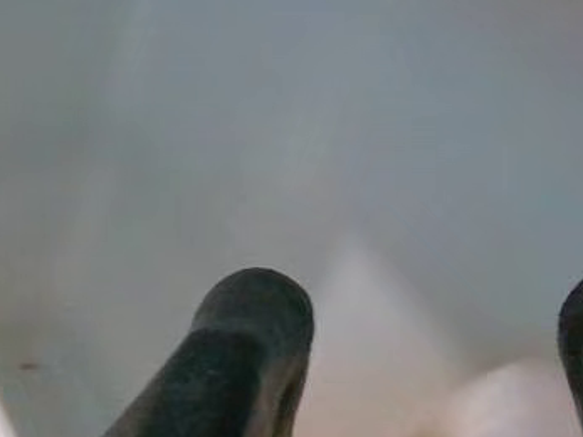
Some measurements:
Prompt: distance from camera to the spot at [296, 331]? Answer in a sentence.
Response: In this image, the depth of the spot at [296, 331] is roughly 86 millimetres.

Prompt: How far is the spot at [575, 348] beyond the spot at [192, 410] as seen from the camera? Answer in a sentence.
Response: Along the optical axis, the spot at [575, 348] lies beyond the spot at [192, 410] by 21 millimetres.

Prompt: How far is it from the spot at [163, 399] over to the spot at [262, 360]? Answer in a sentence.
Response: Between the spot at [163, 399] and the spot at [262, 360], the distance is 11 millimetres.

Prompt: The spot at [281, 362] — depth? Answer in a sentence.
Response: From the look of it, the spot at [281, 362] is 78 millimetres from the camera.

Prompt: What's the range from the camera to the spot at [231, 436]? Answer in a sentence.
Response: The estimated depth of the spot at [231, 436] from the camera is 62 millimetres.

Prompt: So how far away from us is the spot at [262, 360] in this picture? Answer in a sentence.
Response: The depth of the spot at [262, 360] is 73 millimetres.

Prompt: Estimate depth: the spot at [163, 399]. Answer in a sentence.
Response: The spot at [163, 399] appears at a camera distance of 67 millimetres.

